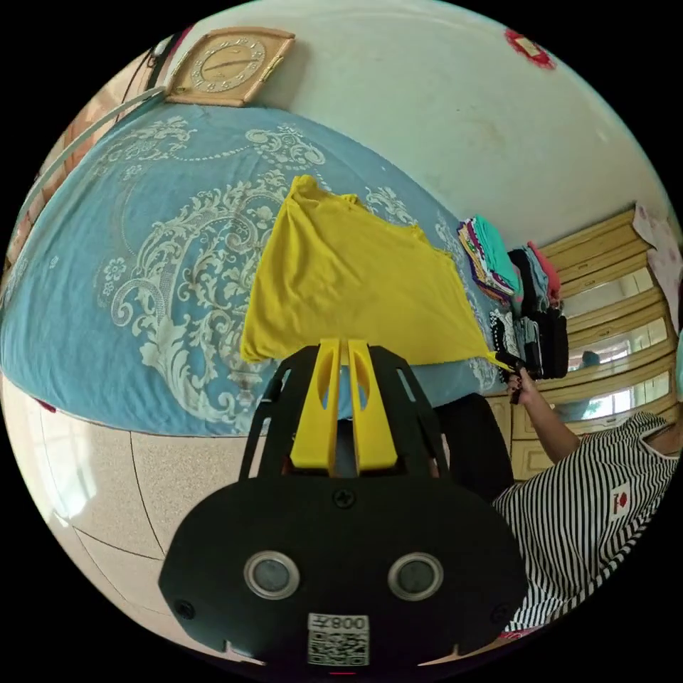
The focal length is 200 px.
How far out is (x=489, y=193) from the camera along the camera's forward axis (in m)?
1.083

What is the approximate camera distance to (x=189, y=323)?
1.039 feet

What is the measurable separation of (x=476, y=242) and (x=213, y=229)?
1.557m

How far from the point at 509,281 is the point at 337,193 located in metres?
1.366

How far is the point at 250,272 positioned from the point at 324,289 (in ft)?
0.591

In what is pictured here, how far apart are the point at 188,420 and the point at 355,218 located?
737 mm

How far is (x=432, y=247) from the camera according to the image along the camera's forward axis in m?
0.880

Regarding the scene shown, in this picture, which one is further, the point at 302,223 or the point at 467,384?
the point at 467,384

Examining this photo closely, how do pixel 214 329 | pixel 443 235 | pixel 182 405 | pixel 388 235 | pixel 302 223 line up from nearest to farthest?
pixel 182 405 → pixel 214 329 → pixel 302 223 → pixel 388 235 → pixel 443 235

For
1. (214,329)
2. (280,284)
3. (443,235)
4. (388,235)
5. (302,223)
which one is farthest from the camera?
(443,235)

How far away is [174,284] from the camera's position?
0.307 m

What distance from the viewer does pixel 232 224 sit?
1.304 ft

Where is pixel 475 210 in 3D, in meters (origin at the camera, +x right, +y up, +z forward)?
(1.186, 1.216, 1.294)

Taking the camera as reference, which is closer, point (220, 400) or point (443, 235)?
point (220, 400)

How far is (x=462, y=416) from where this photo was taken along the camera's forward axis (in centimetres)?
78.9

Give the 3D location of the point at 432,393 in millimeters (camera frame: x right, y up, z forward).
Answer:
(315, -160, 645)

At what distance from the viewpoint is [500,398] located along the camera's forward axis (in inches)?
77.86

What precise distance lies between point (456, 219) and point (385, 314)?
157.9 cm

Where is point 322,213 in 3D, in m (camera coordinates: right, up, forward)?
(-0.061, 0.396, 0.514)

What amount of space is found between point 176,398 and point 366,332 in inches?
18.04

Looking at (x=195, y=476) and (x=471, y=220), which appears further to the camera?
(x=471, y=220)

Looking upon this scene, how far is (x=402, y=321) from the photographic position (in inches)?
24.32

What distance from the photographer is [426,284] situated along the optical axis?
2.487 feet
